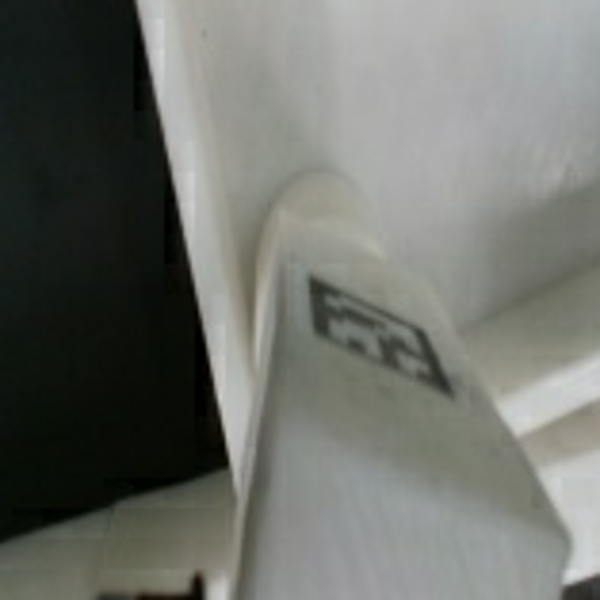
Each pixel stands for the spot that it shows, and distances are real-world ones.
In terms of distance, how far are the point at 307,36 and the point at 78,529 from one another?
9.4 cm

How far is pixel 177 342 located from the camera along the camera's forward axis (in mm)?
158

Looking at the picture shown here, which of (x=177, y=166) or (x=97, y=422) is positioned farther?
(x=97, y=422)

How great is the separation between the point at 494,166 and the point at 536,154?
11 millimetres

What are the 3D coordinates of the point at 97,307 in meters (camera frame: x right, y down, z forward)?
(-0.051, 0.001, 0.155)

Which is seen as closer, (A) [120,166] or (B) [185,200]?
(B) [185,200]

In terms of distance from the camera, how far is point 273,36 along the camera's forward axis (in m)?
0.144

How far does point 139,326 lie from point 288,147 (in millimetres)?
46

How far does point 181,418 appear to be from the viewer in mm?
162

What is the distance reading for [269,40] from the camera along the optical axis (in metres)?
0.144

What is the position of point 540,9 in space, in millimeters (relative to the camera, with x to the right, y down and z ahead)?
(59, -40, 147)

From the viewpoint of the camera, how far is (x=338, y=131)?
149mm

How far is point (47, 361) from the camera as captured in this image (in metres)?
0.157

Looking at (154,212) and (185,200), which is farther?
(154,212)

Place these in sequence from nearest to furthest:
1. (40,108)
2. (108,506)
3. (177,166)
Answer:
(177,166), (40,108), (108,506)

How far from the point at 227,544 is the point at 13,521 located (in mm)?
62

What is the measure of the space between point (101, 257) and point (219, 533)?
4.8 centimetres

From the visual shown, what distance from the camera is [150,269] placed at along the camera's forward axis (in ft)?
0.505

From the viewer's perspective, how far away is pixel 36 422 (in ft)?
0.524

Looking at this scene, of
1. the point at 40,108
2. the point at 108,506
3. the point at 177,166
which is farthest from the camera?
the point at 108,506

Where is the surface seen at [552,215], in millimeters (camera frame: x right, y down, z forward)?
(67, -12, 157)

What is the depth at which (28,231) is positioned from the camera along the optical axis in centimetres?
15.0

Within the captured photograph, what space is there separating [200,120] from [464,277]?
0.075 meters
